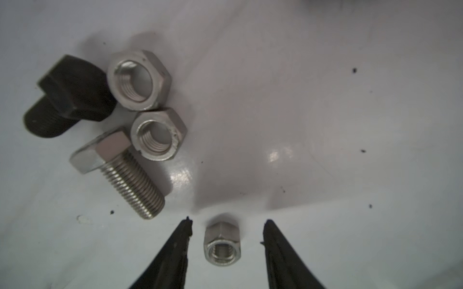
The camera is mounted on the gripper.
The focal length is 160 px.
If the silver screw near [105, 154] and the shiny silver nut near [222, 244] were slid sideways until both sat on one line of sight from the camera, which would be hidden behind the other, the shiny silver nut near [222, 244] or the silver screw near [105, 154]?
the shiny silver nut

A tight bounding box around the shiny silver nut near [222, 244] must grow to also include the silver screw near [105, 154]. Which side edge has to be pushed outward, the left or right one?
left

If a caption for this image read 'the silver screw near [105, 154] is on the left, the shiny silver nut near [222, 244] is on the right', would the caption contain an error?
no

